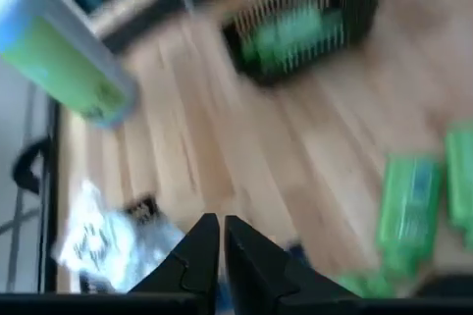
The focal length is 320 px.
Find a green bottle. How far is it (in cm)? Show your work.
Location: (406, 230)
Edge pixels: (401, 277), (416, 156)
Apparent span = √((416 − 401)² + (277 − 156)²) = 122 px
Actual span ≈ 9.7 cm
Depth = focal length × actual span / apparent span = 320 × 9.7 / 122 = 25.4 cm
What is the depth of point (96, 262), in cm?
31.9
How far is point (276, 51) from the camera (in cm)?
37.8
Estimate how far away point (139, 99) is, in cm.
51.3
